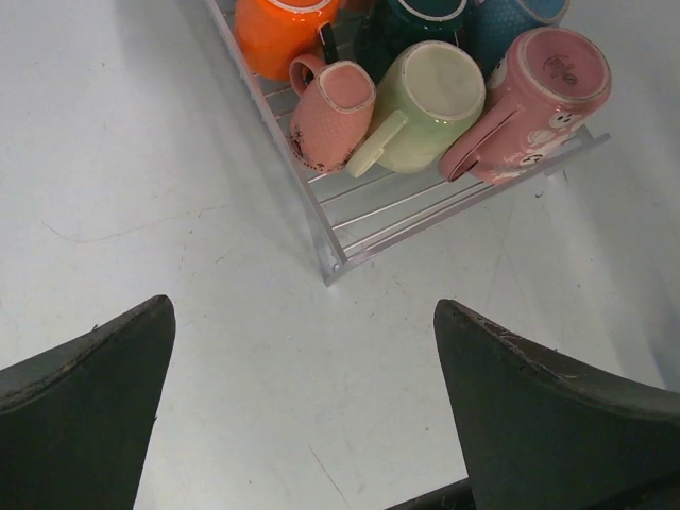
point (626, 79) z-depth - 61.1 cm
estimated depth of point (158, 308) - 13.3 cm
point (275, 130) z-depth - 40.0 cm
farthest of point (317, 414) and point (672, 197) - Point (672, 197)
distance camera to point (413, 107) - 36.3 cm
straight-line distance point (158, 308) to point (550, 112) - 34.1 cm
